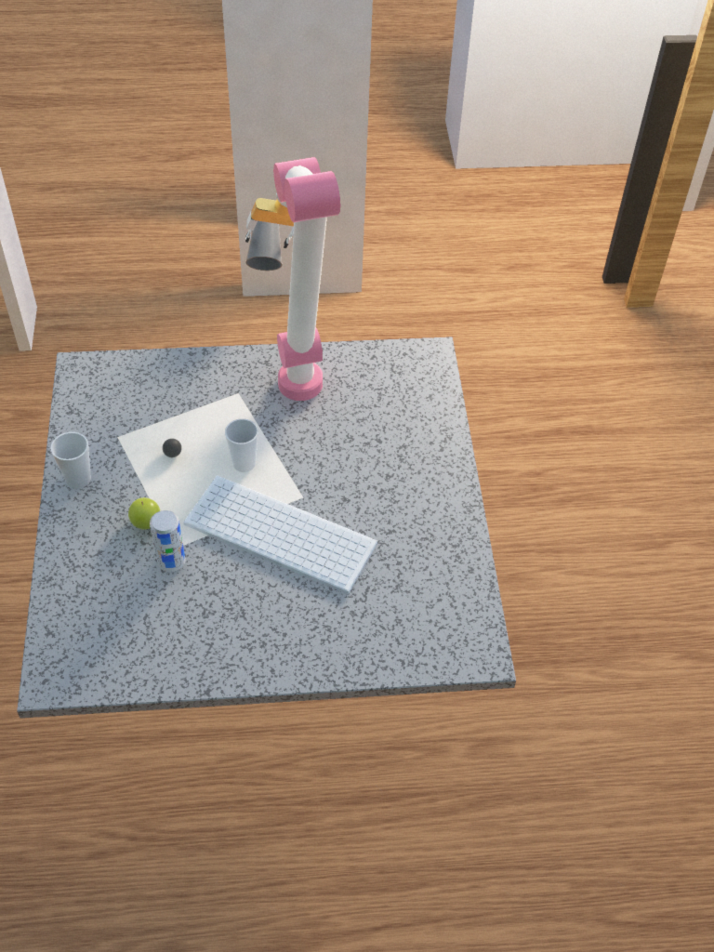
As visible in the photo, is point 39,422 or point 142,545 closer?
point 142,545

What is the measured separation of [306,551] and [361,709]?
840 millimetres

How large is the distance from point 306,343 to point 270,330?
1422 millimetres

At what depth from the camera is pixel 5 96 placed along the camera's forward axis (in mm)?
4497

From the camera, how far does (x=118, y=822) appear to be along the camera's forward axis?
270.6 centimetres

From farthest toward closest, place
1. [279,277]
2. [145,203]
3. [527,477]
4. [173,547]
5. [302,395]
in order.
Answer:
[145,203] → [279,277] → [527,477] → [302,395] → [173,547]

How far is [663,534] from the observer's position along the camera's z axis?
3.265 metres

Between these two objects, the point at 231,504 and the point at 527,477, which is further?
the point at 527,477

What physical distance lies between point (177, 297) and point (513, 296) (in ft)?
3.696

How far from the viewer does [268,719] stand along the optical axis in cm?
288.0

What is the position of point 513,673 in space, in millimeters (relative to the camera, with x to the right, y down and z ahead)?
(282, 356, 2067)

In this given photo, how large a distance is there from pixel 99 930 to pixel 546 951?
99.5cm

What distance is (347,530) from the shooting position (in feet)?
7.335

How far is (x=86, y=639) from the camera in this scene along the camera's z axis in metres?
2.088

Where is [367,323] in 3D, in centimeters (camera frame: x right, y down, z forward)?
(3.5, -49.8, 376.2)

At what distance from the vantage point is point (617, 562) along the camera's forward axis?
10.499 feet

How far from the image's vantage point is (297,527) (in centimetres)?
223.5
